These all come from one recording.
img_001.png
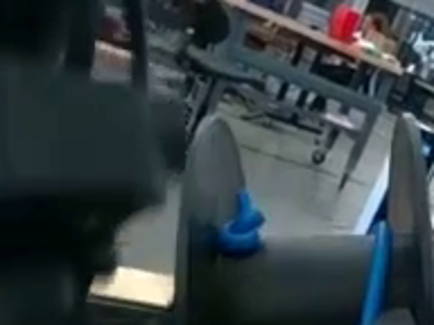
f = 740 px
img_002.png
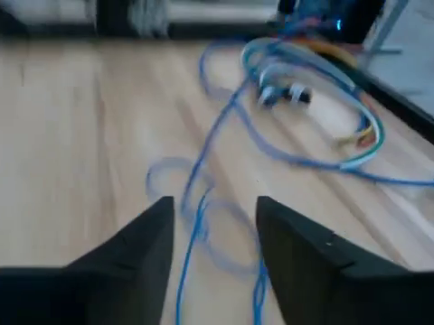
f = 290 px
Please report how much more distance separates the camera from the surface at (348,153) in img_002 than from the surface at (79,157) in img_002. 8.7 cm
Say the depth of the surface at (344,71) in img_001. 492.7 cm
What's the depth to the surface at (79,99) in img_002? 34.2 cm
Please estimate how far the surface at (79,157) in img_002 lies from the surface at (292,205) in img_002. 21.1 cm
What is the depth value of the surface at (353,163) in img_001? 515.1 cm
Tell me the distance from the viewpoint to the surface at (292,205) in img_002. 28.4 cm
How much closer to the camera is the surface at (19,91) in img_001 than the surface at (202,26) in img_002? 35.0 cm
